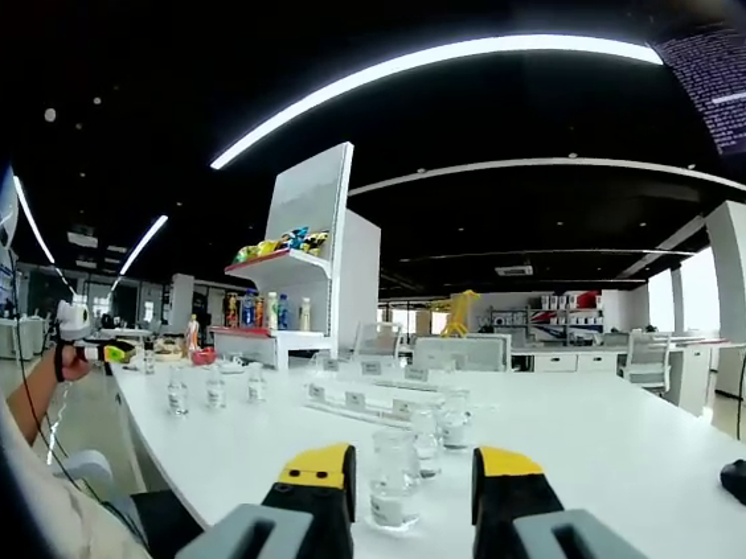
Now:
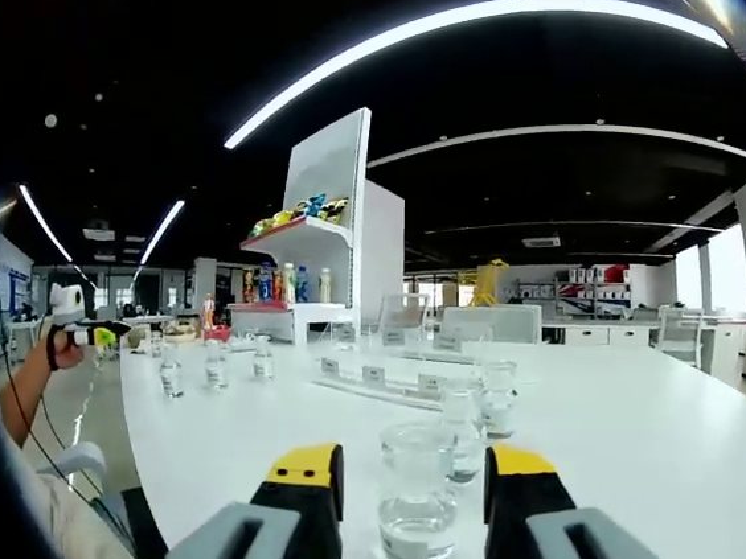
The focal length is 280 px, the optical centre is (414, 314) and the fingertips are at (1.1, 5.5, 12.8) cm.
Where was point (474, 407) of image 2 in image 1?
[433, 424]
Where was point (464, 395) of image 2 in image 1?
[425, 414]
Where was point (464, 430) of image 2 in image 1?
[426, 440]
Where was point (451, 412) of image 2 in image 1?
[417, 429]
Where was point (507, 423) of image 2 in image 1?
[462, 437]
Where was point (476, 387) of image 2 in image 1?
[437, 409]
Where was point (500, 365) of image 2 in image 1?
[457, 392]
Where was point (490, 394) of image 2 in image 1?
[448, 414]
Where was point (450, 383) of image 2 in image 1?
[419, 407]
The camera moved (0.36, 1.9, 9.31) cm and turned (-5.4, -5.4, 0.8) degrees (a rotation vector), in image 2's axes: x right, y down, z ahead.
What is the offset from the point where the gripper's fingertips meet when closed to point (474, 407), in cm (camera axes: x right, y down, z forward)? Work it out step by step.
In image 1: (433, 424)
Lens distortion: too large to triangulate
Estimated depth ≈ 20.9 cm
Right of the camera ≈ 4.7 cm
Down from the camera ≈ 7.4 cm
Offset = (right, down, depth) − fingertips = (4.7, 7.4, 20.9) − (1.1, 5.5, 12.8) = (3.6, 1.9, 8.1) cm
Between the fingers? no
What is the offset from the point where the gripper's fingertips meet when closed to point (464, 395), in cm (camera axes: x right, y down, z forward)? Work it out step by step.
In image 1: (425, 414)
Lens distortion: too large to triangulate
Estimated depth ≈ 20.6 cm
Right of the camera ≈ 3.8 cm
Down from the camera ≈ 6.3 cm
Offset = (right, down, depth) − fingertips = (3.8, 6.3, 20.6) − (1.1, 5.5, 12.8) = (2.7, 0.8, 7.8) cm
Between the fingers? no
